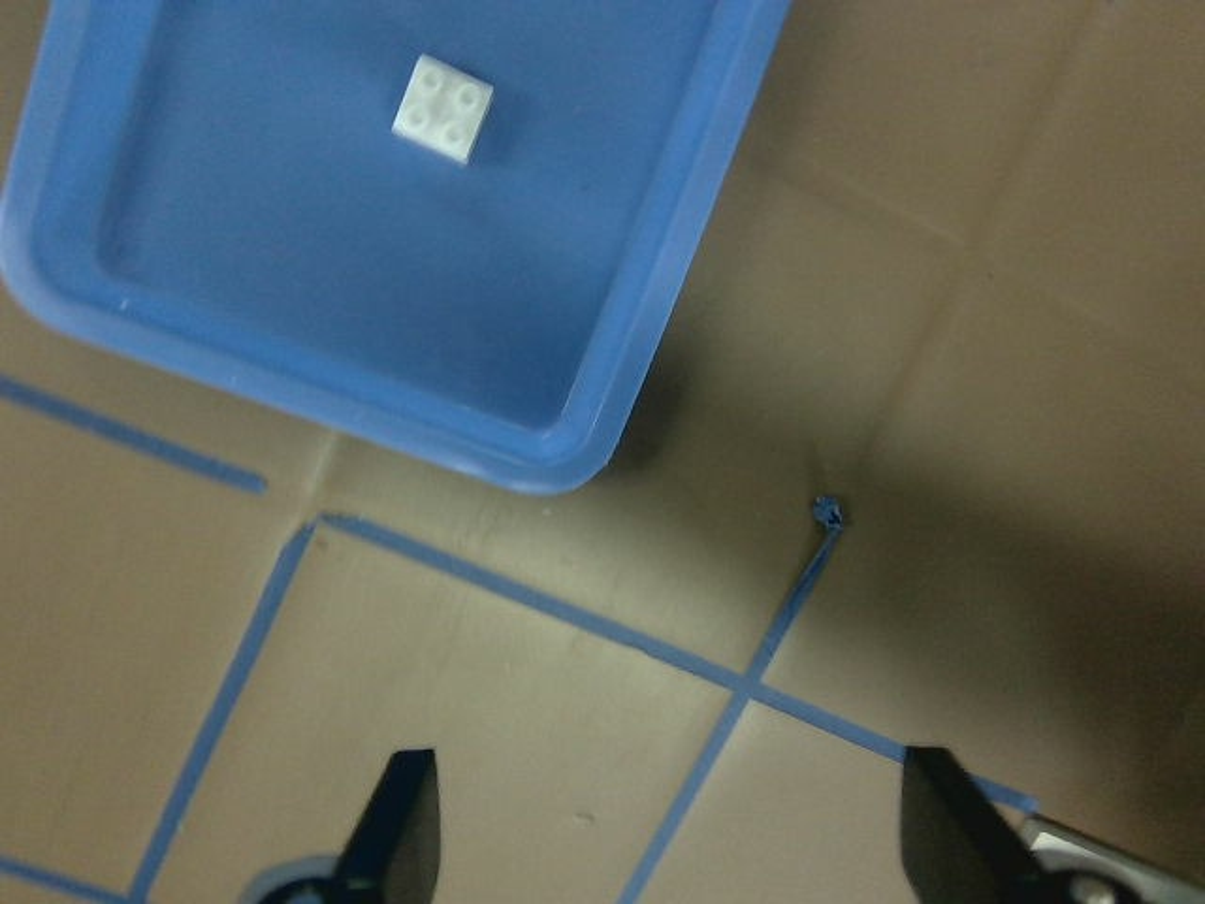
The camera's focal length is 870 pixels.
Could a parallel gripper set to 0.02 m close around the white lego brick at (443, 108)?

Nope.

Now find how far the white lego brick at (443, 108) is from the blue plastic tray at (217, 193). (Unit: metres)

0.110 m.

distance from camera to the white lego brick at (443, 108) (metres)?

0.389 m.

